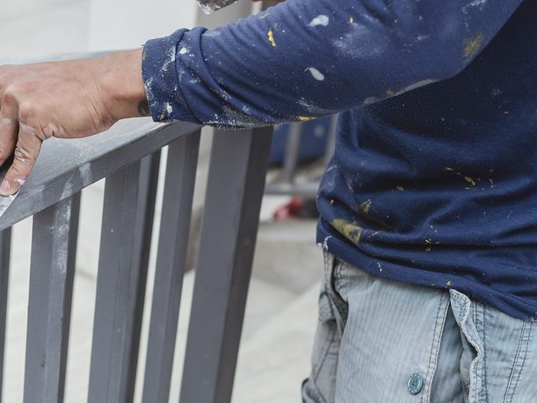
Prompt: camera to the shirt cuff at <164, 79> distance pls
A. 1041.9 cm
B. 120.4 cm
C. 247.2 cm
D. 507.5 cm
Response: B

